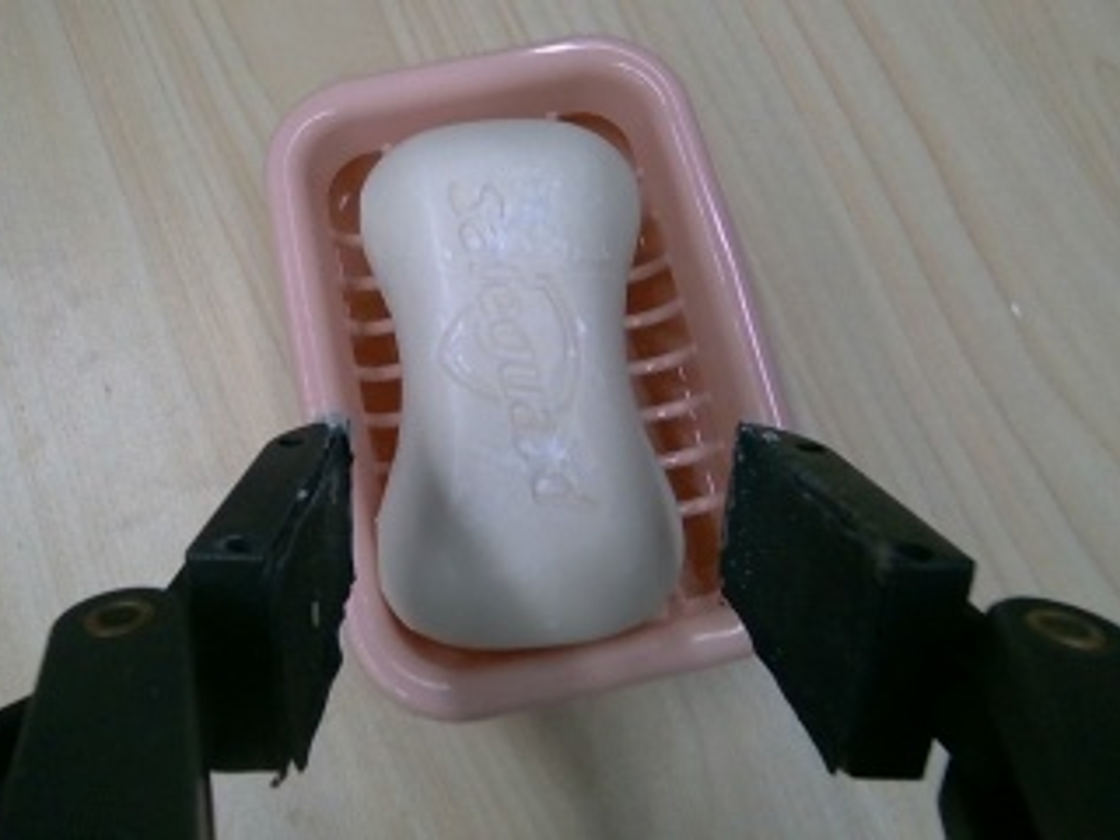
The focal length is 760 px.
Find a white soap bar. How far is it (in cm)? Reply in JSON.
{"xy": [530, 530], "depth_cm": 11.8}
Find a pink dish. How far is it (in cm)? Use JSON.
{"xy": [593, 82], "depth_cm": 15.0}
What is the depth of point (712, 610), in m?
0.13
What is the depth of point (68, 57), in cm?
18.6
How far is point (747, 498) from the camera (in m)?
0.10
